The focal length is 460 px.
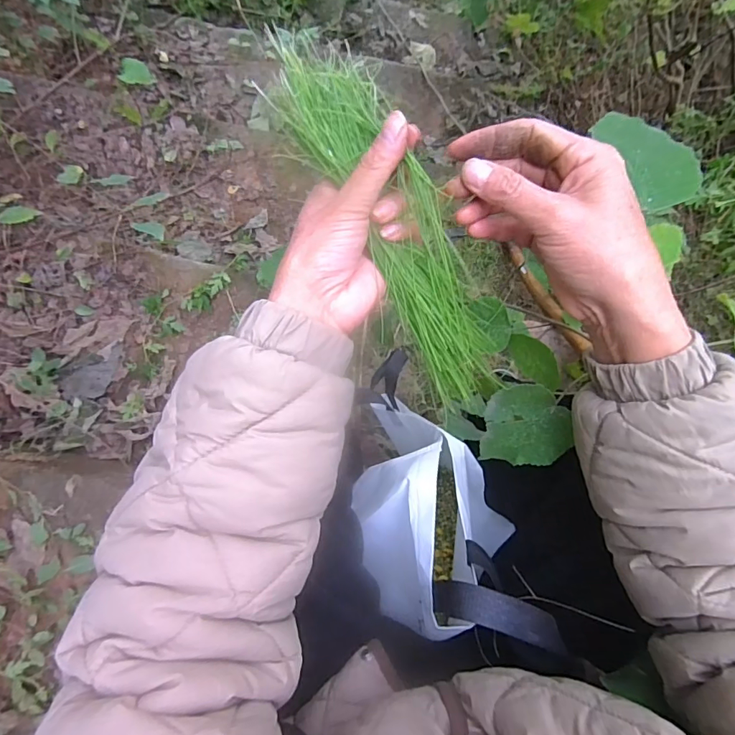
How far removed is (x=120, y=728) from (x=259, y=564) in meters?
0.081

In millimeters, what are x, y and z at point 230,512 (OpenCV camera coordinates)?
(-68, 71, 230)

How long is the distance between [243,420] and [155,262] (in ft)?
2.300

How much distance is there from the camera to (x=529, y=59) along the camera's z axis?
1467 millimetres

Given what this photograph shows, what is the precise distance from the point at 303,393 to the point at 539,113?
1.018 metres

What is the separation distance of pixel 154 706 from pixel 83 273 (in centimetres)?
79.0

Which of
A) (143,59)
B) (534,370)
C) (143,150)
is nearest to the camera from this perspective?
(534,370)

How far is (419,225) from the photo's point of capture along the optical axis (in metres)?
0.261

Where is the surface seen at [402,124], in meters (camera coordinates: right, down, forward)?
(0.018, -0.126, 0.235)

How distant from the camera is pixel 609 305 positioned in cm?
23.1

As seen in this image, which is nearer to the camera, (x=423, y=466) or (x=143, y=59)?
(x=423, y=466)

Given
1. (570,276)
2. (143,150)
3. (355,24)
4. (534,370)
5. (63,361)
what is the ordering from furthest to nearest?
(355,24)
(143,150)
(63,361)
(534,370)
(570,276)

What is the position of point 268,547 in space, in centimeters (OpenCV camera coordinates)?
(-5.2, 9.5, 24.6)

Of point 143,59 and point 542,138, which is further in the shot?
point 143,59

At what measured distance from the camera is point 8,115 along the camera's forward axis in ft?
3.218

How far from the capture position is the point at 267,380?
230 mm

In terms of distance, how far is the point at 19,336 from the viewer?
0.778m

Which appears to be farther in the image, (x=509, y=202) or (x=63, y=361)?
(x=63, y=361)

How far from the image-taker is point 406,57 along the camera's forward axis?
1.377 m

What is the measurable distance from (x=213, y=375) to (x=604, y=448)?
22.1 cm

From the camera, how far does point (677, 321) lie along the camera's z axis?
22.7 cm

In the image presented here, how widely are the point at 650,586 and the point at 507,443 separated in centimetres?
11.9

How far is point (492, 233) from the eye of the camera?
27.2cm
